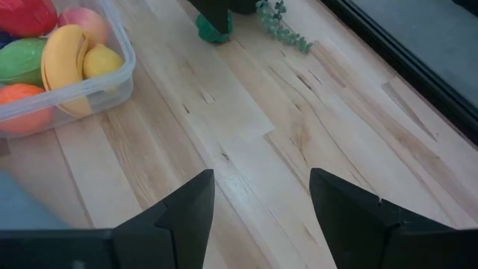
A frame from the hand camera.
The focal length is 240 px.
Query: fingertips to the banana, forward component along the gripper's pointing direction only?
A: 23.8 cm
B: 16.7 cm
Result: B
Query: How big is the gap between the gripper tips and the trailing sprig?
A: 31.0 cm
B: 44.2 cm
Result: A
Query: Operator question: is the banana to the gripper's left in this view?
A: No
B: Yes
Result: B
